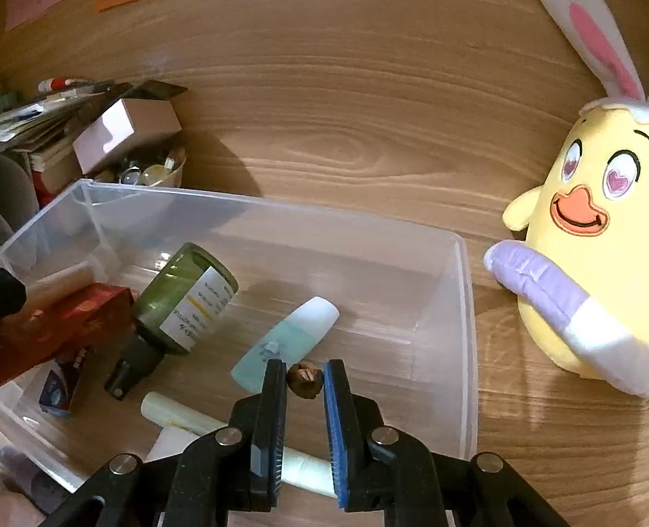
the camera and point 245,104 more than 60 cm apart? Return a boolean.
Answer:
false
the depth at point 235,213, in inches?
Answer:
Somewhere near 7.2 in.
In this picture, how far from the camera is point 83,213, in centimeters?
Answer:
Around 20.2 cm.
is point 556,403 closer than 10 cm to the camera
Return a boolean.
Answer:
false
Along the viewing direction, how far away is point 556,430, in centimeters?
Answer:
Somewhere near 15.2 cm.
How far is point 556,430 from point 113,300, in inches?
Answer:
That's roughly 10.9 in.
